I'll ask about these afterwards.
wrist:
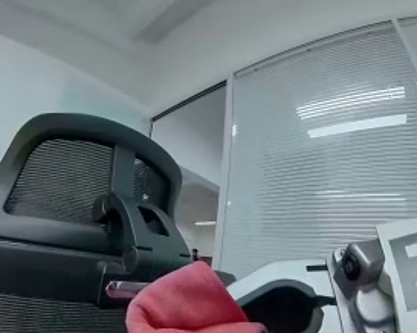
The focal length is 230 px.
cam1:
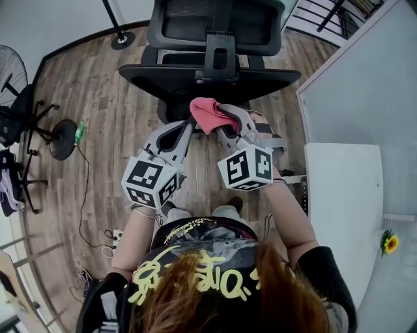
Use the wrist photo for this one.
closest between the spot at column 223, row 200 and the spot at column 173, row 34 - The spot at column 223, row 200
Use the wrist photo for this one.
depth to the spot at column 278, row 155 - 1.33 meters
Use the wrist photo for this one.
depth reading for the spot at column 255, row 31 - 1.80 meters
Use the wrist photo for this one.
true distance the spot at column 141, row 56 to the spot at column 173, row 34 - 0.43 meters
